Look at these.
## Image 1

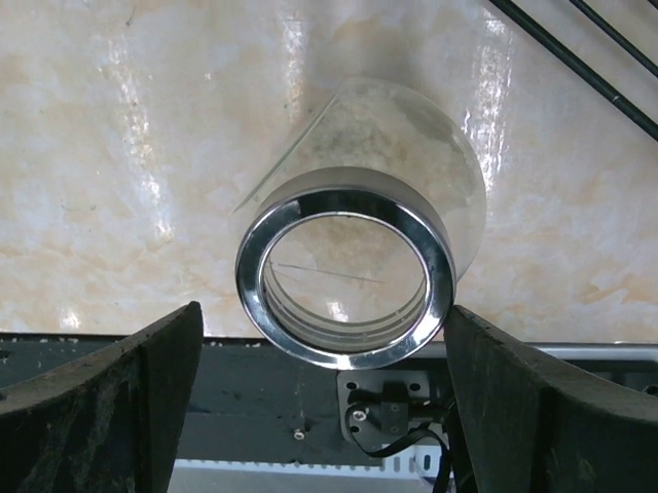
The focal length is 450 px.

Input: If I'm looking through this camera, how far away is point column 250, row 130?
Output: I'd say 22.4 cm.
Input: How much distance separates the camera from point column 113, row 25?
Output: That's 20.7 cm.
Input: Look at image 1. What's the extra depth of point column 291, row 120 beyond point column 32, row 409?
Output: About 15.5 cm further away.
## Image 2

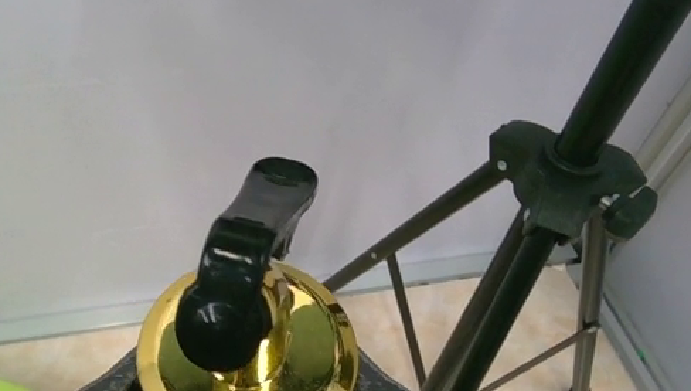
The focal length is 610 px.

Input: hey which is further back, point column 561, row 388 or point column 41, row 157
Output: That's point column 561, row 388.
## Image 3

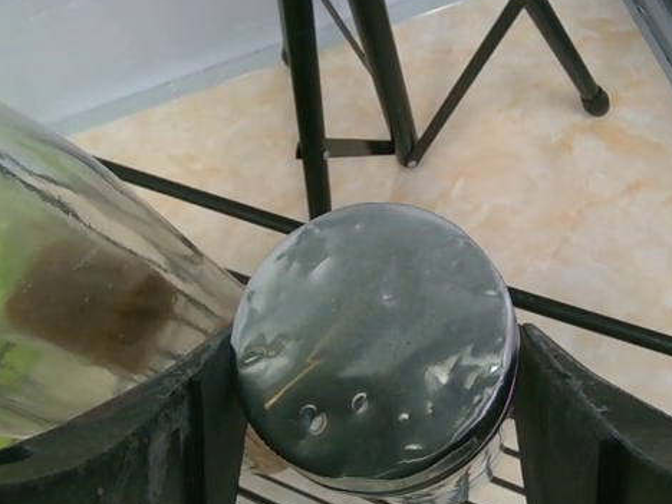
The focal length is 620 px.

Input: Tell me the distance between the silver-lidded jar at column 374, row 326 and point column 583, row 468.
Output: I'd say 4.7 cm.
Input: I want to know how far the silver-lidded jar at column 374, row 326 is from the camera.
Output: It's about 12.2 cm away.
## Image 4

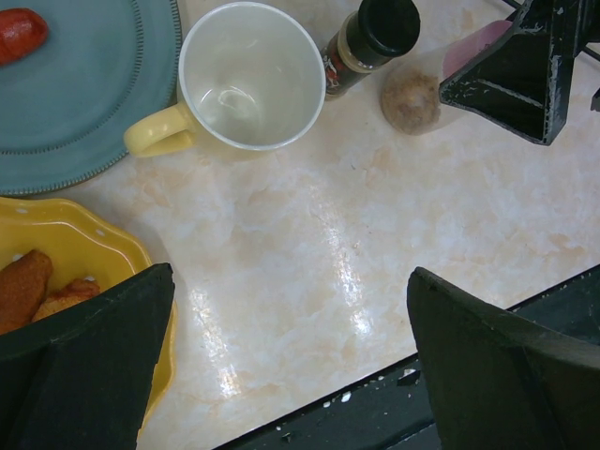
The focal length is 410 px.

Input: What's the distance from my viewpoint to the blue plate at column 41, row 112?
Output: Approximately 26.6 cm.
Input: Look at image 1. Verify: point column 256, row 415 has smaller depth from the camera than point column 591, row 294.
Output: No
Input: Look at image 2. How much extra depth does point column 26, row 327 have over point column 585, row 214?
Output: Around 24.1 cm deeper.
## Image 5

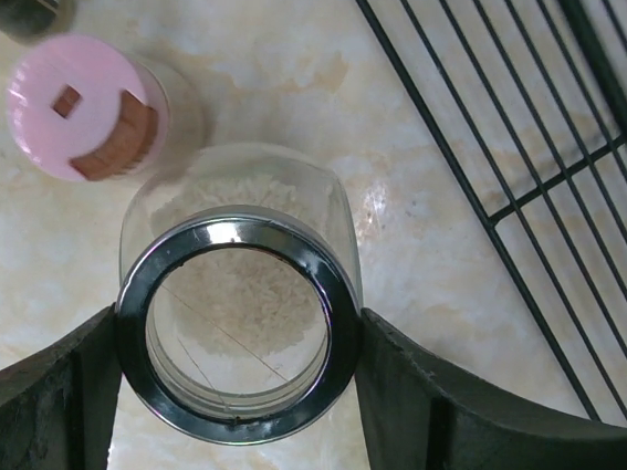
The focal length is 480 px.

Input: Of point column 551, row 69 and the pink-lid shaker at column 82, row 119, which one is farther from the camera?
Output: point column 551, row 69
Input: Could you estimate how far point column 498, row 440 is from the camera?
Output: Estimated at 6.5 cm.
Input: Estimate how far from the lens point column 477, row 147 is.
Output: About 27.4 cm.
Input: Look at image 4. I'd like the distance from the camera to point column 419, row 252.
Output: 37.1 cm.
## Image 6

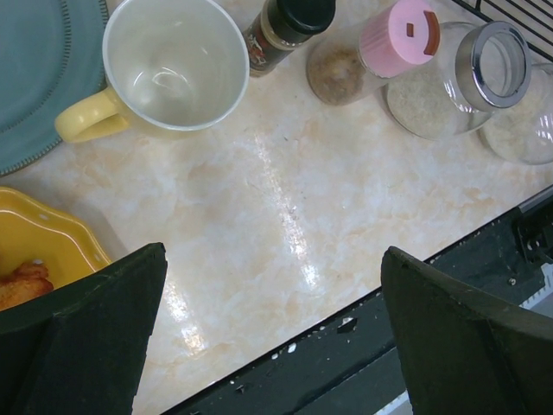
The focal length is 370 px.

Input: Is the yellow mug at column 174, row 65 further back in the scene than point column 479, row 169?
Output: No
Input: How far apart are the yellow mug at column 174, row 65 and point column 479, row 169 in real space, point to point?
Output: The distance is about 35.8 cm.
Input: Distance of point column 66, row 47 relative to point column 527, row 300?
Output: About 56.3 cm.
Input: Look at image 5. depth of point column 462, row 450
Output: 7.5 cm, roughly.
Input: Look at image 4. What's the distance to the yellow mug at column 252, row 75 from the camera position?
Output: Maybe 28.3 cm.
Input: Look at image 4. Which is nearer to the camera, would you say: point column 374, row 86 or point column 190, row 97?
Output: Point column 190, row 97 sits closer.
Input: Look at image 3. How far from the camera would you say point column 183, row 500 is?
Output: Around 9.8 cm.
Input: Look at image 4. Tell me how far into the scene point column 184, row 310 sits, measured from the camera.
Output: It's 30.7 cm away.
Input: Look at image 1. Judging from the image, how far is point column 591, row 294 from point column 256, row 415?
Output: About 23.1 cm apart.
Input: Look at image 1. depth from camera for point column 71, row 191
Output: Maybe 25.2 cm.
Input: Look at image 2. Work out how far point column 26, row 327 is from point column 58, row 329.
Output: About 3.0 cm, straight-line.
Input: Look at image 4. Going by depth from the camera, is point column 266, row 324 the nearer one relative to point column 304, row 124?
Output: No
